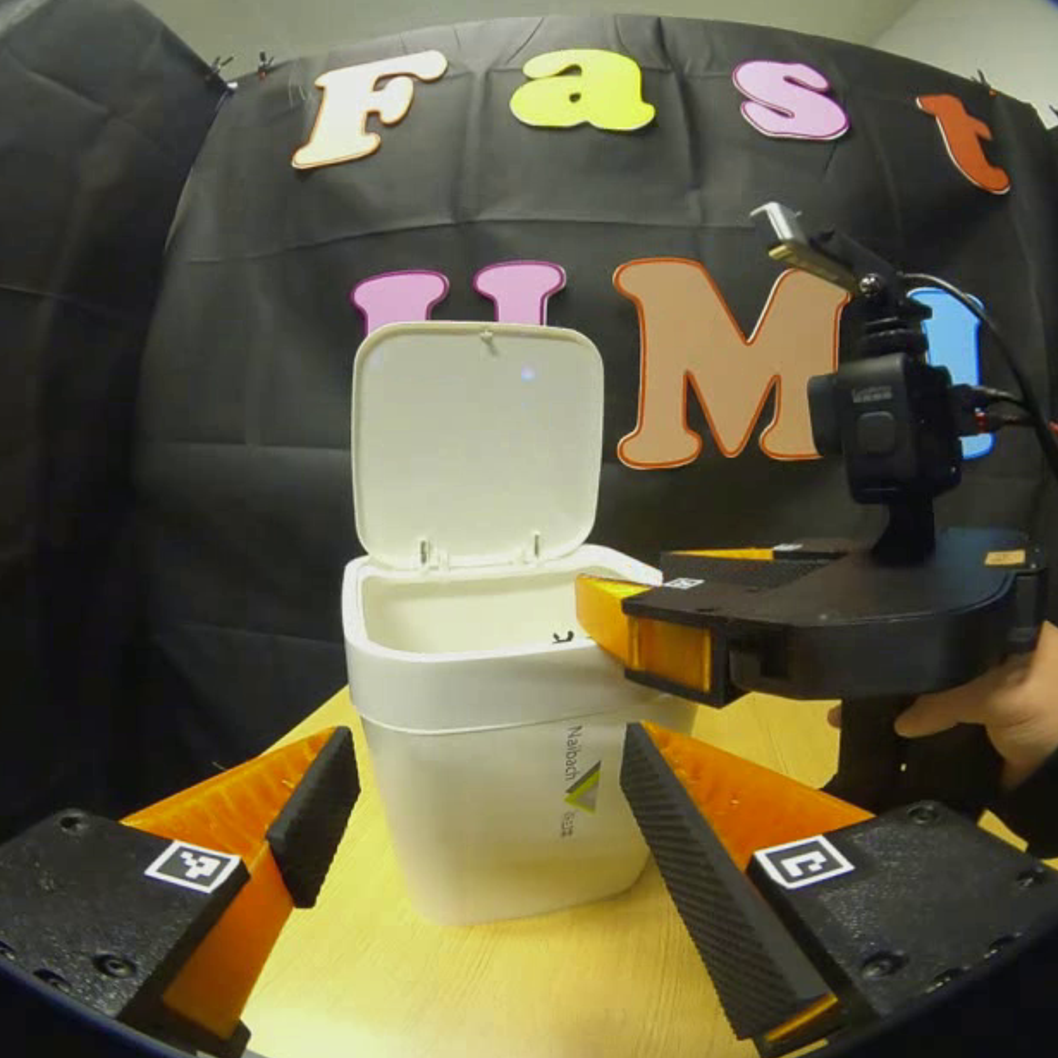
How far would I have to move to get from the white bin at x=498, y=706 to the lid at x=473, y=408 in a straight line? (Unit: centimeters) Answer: 24.1 centimeters
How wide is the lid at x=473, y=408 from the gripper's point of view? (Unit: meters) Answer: 0.188 meters
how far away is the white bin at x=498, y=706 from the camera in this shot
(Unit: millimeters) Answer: 226 millimeters
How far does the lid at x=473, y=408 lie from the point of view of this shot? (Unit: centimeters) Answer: 39.2 centimeters
